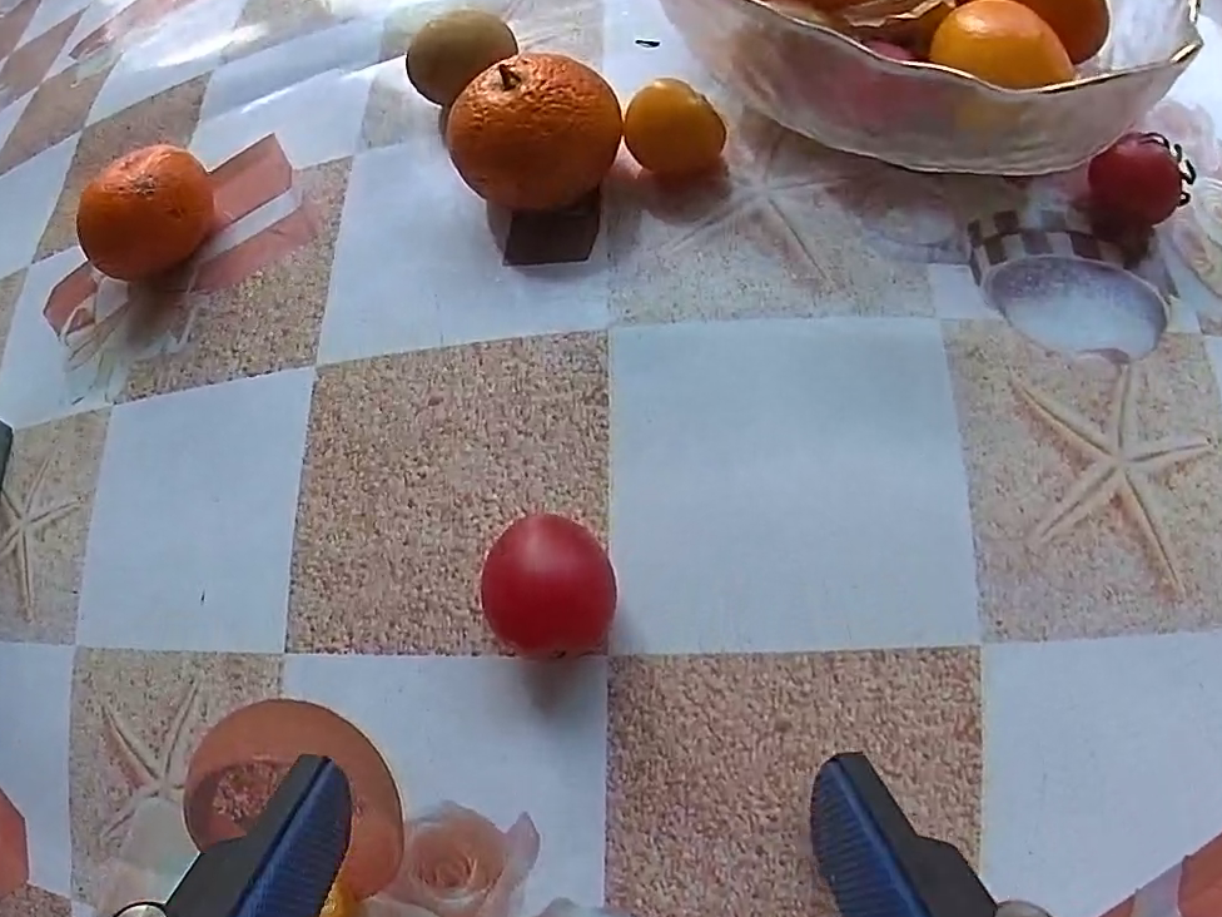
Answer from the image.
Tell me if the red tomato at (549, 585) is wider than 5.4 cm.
no
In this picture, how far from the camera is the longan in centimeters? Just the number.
15.0
